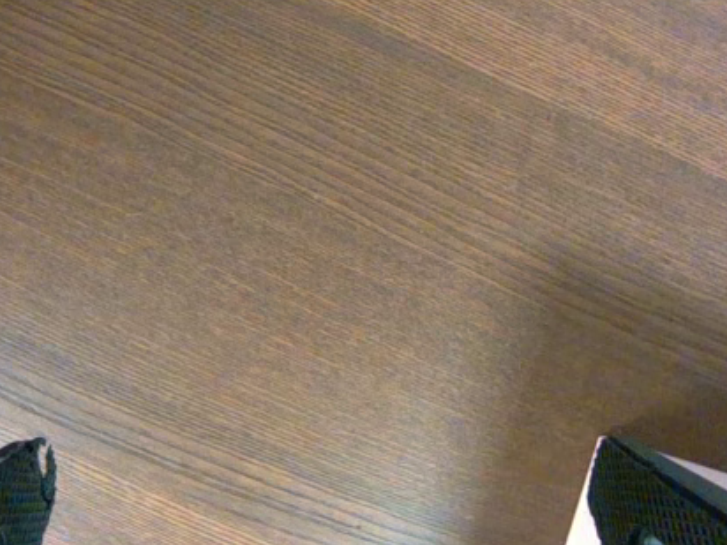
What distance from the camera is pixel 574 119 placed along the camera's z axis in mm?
322

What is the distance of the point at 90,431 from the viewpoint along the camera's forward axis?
0.981 feet

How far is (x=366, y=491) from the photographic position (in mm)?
310

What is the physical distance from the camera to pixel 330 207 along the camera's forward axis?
1.019 feet

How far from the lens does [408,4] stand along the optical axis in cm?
31.6

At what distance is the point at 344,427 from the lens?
1.016ft

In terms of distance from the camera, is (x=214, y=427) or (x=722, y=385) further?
(x=722, y=385)

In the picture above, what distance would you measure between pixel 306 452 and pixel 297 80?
0.663 ft

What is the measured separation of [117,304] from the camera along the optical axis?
11.85 inches

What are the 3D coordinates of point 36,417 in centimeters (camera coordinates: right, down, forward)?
(-17.6, 7.8, 29.7)

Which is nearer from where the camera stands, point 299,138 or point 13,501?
point 13,501

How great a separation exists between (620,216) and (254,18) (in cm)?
22.8

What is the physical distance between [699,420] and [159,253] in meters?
0.308

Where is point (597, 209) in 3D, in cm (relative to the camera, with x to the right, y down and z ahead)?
(12.8, -3.5, 32.2)

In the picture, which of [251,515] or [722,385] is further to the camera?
[722,385]

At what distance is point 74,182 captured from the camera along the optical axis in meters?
0.300

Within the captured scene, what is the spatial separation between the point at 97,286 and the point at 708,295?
334 mm

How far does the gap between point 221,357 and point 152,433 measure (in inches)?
2.17

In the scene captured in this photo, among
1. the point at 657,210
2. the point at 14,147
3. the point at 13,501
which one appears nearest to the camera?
the point at 13,501

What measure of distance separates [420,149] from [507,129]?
1.92 inches

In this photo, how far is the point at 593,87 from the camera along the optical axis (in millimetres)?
323

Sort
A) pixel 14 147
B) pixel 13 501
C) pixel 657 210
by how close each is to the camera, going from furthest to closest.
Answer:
pixel 657 210, pixel 14 147, pixel 13 501

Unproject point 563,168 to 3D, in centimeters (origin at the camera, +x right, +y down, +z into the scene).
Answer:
(10.9, -5.7, 32.1)
